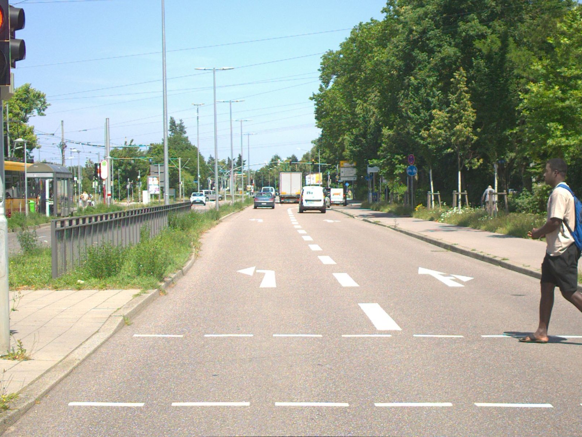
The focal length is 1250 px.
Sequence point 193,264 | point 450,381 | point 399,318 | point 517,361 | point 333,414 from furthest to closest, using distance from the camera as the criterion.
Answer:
point 193,264 > point 399,318 > point 517,361 > point 450,381 > point 333,414

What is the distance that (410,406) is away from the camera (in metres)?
8.75

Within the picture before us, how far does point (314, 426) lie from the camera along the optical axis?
8019 mm

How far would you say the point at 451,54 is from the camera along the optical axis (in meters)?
61.4

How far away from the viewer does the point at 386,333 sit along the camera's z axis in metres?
13.0

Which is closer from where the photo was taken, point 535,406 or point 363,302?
point 535,406

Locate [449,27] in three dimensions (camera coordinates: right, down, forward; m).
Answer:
(7.99, -9.60, 62.95)

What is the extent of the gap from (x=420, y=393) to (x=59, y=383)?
8.95 ft

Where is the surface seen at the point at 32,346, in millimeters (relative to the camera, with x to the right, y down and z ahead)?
(-2370, 1160, 11433)

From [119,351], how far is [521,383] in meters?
3.83

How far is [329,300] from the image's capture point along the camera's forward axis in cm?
1690

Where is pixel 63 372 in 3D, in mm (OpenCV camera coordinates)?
(-1832, 1229, 10023)

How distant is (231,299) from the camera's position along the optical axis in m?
17.0

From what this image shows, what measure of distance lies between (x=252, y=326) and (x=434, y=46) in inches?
2039

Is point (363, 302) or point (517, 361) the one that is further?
point (363, 302)

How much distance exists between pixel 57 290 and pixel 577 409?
9.98 metres

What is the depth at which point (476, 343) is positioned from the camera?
40.1 feet

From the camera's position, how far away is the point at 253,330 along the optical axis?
1331cm

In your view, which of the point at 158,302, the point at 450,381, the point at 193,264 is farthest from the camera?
the point at 193,264

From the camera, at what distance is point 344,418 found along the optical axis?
824 centimetres

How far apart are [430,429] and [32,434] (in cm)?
250

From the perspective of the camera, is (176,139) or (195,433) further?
(176,139)

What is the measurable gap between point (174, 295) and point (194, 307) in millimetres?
1710
